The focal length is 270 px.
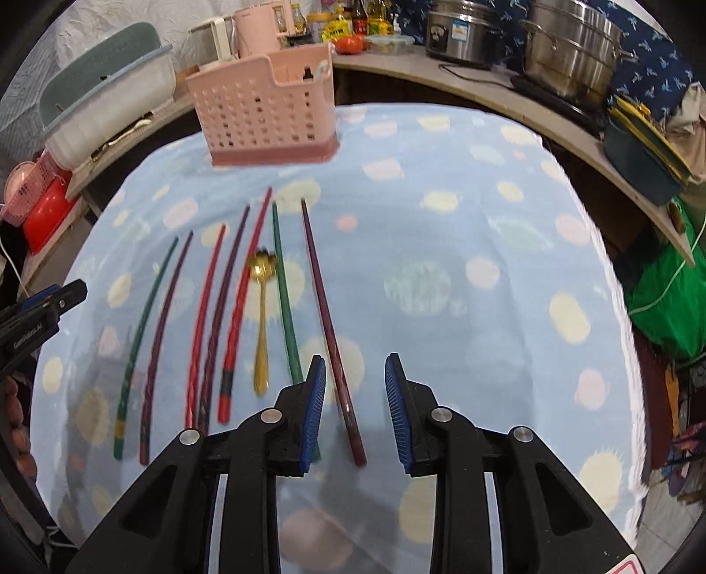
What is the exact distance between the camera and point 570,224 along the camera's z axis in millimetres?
225

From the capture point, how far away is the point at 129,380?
0.177 m

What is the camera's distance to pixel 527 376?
160 mm

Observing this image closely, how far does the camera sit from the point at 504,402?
0.154m

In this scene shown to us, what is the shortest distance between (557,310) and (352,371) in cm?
17.4

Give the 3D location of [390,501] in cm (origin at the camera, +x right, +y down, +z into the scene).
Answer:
(2.2, 12.5, 13.2)

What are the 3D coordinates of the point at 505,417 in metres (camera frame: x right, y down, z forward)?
(0.100, 0.080, 0.149)

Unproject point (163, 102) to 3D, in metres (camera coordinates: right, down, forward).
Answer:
(-0.498, -0.506, 0.439)

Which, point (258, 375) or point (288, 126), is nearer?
point (258, 375)

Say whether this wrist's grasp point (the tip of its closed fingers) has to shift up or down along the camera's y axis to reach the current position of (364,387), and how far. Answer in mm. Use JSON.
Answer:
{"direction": "down", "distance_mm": 23}

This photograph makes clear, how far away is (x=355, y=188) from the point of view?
0.879 feet

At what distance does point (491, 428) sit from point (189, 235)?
33.0cm

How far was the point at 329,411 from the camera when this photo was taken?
167 millimetres

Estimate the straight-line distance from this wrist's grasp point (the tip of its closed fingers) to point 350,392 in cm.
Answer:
5.1

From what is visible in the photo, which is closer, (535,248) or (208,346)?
(208,346)

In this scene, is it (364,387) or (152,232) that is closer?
(364,387)

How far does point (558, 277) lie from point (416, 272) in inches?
5.34

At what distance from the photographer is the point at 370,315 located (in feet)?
0.657

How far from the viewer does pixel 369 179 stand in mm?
273

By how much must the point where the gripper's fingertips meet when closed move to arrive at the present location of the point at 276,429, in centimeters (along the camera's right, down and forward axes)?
(-2.4, 0.3, -5.7)

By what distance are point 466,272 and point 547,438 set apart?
0.477 ft

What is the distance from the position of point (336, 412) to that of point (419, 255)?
0.139 m

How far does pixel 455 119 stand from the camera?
338 millimetres

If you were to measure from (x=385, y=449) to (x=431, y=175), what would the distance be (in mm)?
264

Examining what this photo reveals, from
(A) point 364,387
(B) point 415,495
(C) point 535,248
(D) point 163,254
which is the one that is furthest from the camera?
(D) point 163,254

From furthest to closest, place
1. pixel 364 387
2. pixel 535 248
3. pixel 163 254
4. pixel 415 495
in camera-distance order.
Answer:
pixel 163 254
pixel 535 248
pixel 364 387
pixel 415 495

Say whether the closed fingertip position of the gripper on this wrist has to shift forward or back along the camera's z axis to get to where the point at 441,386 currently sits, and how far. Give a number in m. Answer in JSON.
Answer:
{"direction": "forward", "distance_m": 0.039}
